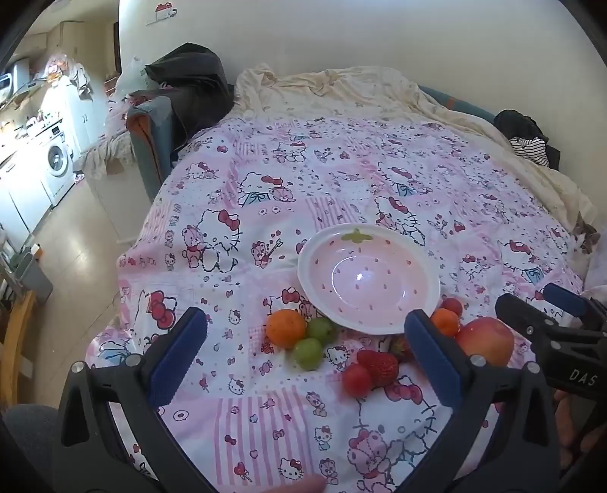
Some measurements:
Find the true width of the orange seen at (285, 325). 4.2 centimetres.
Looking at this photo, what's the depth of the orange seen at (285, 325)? 23.2 centimetres.
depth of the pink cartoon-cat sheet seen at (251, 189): 44.3 centimetres.
